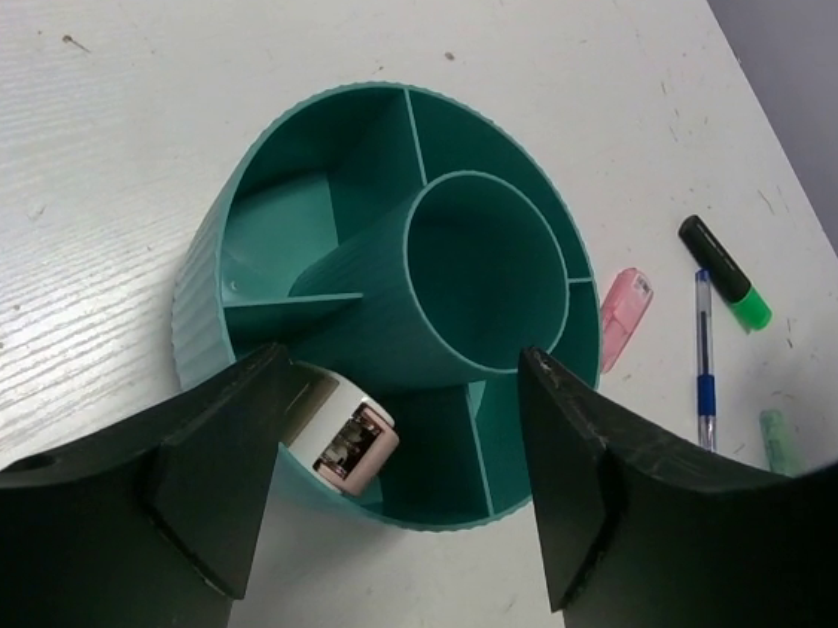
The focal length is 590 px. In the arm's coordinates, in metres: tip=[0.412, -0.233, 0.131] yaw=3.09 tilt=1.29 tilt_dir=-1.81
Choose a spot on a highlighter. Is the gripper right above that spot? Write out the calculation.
Highlighter: at (728, 279)
Spot straight below the gripper: (350, 377)
Offset right in the picture ≈ 0.354 m
Offset up in the picture ≈ 0.130 m
Picture right, in the arm's axes = (cos(yaw), sin(yaw)) = (cos(3.09), sin(3.09)) = (-0.999, 0.052)
Picture up, in the arm's axes = (-sin(yaw), cos(yaw)) = (-0.052, -0.999)
Move = offset right * picture right + offset up * picture up = 0.354 * (-0.999, 0.052) + 0.130 * (-0.052, -0.999) = (-0.360, -0.111) m
Goal = tip + move = (0.412, -0.233) + (-0.360, -0.111) = (0.052, -0.344) m
Distance to move = sqrt((-0.360)^2 + (-0.111)^2) = 0.377 m
Lined up (within 0.02 m)? 0.377 >= 0.02, so no
